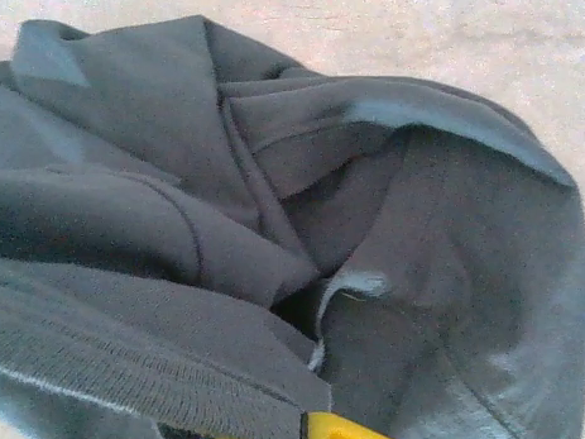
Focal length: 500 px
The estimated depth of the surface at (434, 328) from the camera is 213 mm.
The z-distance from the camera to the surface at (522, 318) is 177 mm.
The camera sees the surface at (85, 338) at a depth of 72 mm.
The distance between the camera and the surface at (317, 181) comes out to 243 mm.
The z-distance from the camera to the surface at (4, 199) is 118 mm.
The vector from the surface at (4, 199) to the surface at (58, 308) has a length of 57 mm.
